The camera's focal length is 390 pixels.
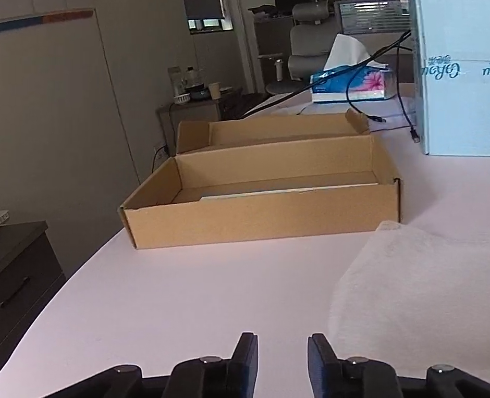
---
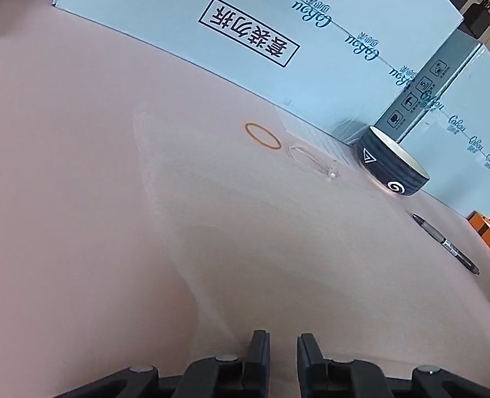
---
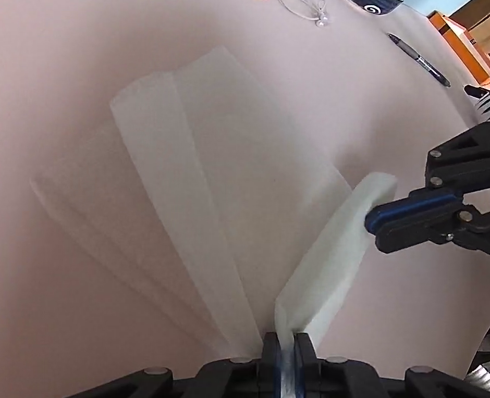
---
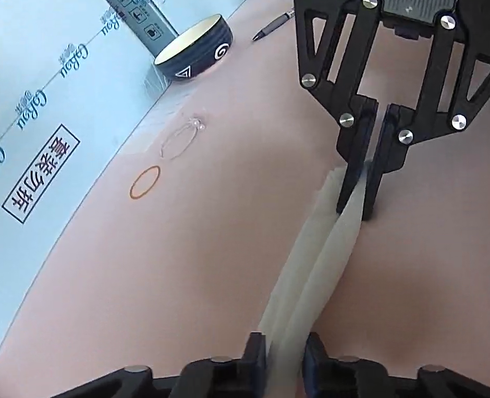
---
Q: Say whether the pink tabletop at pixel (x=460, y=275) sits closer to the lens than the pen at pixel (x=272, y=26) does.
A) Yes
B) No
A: A
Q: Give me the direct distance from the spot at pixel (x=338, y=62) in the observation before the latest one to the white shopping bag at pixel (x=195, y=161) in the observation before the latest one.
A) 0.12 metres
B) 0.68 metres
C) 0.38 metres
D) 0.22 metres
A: D
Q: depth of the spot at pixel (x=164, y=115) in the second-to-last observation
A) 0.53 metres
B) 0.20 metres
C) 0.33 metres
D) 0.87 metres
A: B
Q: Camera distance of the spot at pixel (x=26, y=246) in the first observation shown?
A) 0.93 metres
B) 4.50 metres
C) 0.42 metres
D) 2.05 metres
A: A
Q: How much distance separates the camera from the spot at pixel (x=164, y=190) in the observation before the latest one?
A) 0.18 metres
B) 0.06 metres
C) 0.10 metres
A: A
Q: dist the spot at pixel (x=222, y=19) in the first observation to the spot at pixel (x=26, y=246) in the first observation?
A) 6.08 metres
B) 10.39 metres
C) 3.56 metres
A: C
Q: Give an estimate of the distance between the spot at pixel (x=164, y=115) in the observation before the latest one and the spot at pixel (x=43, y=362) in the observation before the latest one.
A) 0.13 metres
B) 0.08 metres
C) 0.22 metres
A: A
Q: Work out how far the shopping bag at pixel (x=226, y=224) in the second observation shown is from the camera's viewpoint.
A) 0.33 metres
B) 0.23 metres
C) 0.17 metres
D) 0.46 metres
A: B
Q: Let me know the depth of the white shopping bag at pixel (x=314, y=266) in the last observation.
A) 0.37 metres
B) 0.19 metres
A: B
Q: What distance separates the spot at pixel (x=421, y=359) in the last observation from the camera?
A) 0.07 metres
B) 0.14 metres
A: B
